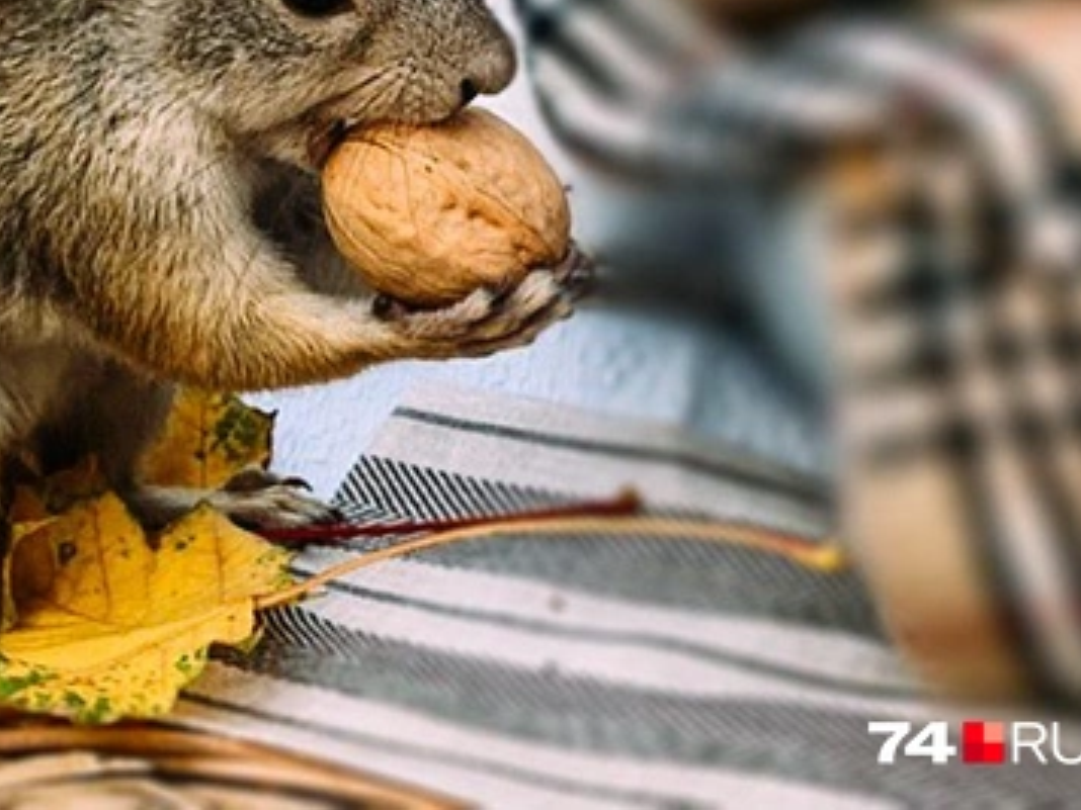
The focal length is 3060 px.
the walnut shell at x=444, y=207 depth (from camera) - 48.7 cm
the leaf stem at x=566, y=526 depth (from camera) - 50.3 cm
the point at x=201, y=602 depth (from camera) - 52.7 cm
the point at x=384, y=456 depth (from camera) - 51.5 cm
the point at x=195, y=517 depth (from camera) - 52.6 cm
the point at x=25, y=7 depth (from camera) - 51.1 cm
